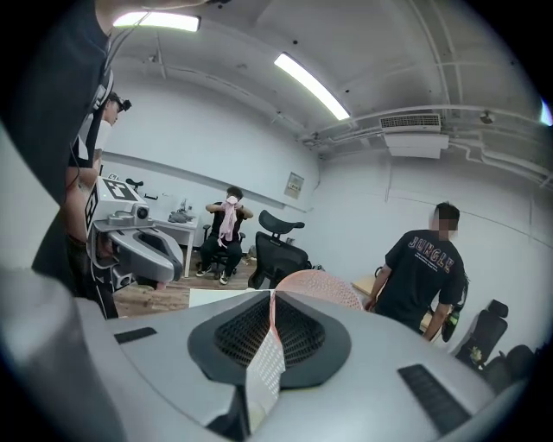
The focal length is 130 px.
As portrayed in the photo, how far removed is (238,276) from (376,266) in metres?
2.408

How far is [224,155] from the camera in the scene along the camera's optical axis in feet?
7.183

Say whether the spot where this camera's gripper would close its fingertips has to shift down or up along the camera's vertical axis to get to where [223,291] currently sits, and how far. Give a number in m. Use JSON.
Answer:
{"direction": "down", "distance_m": 0.275}

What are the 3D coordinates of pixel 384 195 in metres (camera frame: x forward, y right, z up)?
(1.971, 2.033, 0.564)

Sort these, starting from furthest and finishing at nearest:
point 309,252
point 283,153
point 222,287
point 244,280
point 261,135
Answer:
point 309,252 > point 283,153 > point 261,135 > point 244,280 > point 222,287

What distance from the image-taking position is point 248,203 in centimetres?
272.9

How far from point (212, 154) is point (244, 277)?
229.4cm

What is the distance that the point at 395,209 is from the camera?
70.39 inches

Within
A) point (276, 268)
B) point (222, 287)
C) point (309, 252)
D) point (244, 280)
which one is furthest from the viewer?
point (309, 252)

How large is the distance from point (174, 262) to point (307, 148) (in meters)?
3.632

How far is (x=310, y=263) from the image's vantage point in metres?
2.988

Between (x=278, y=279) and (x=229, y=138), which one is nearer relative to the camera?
(x=278, y=279)

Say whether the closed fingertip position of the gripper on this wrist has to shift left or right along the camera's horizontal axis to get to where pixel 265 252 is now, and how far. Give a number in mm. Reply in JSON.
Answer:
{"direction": "left", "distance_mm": 66}

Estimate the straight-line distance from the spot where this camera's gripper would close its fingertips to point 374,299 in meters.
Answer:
1.150

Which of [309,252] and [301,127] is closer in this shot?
[301,127]

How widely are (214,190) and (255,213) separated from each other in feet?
3.233

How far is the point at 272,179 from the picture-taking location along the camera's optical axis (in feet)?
9.164

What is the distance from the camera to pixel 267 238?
3.625ft

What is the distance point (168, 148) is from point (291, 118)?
231.8 cm

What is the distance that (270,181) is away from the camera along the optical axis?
2785 millimetres

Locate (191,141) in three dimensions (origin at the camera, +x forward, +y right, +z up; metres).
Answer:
(1.839, -1.447, 1.493)

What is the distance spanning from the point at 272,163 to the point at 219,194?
1.295 metres

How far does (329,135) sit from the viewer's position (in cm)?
241.1

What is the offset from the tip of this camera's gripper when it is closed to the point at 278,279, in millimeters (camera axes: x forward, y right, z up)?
(1061, 51, -442)

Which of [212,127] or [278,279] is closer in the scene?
[278,279]

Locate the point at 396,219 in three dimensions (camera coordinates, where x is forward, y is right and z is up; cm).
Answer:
(175.7, 208.6, 10.8)

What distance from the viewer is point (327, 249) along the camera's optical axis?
2.824 metres
